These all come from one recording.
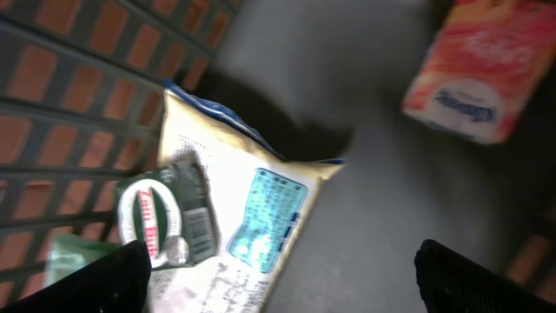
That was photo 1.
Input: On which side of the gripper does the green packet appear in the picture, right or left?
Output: left
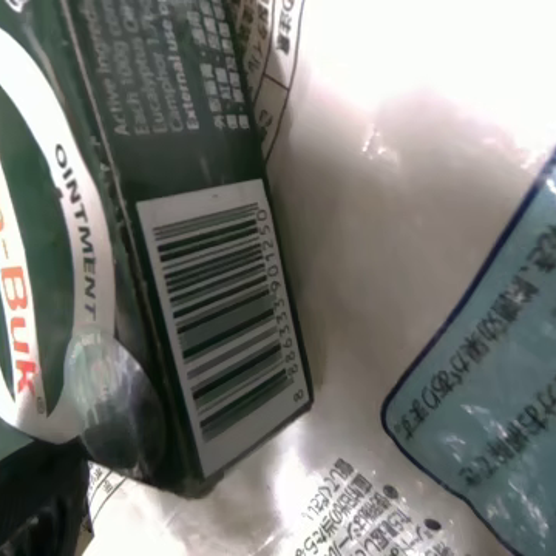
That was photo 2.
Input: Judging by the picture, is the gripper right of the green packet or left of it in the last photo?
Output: right
